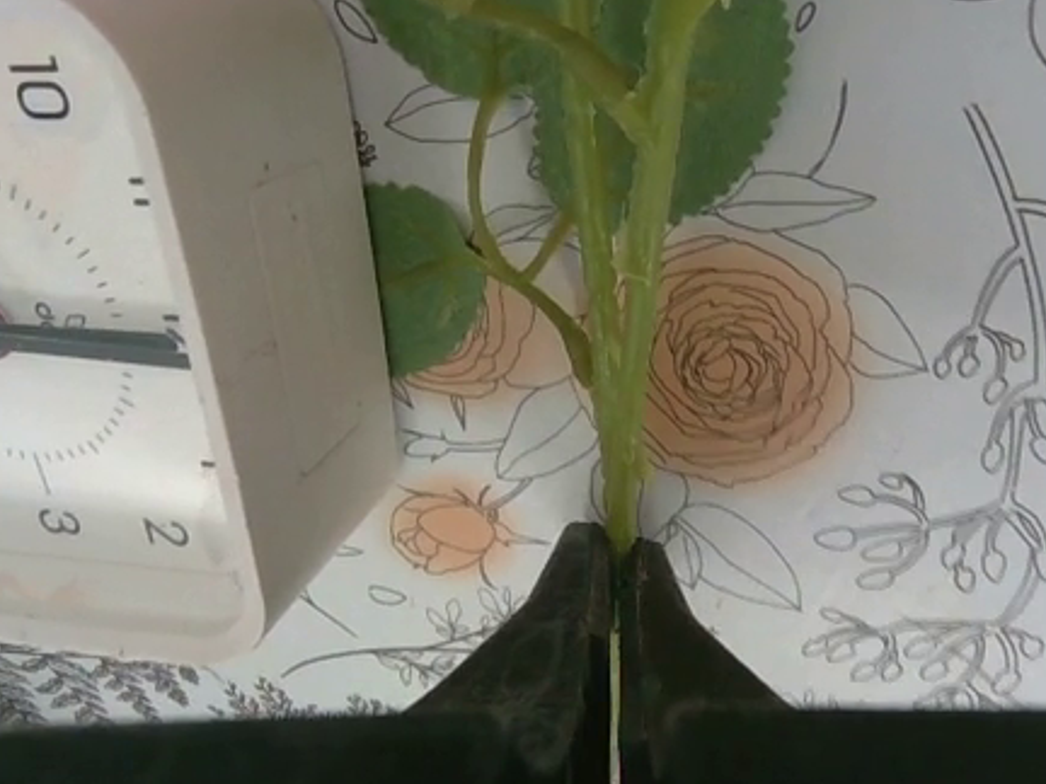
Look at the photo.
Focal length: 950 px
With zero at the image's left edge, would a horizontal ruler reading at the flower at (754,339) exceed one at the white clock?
yes
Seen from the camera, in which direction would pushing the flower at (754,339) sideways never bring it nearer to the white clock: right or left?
right
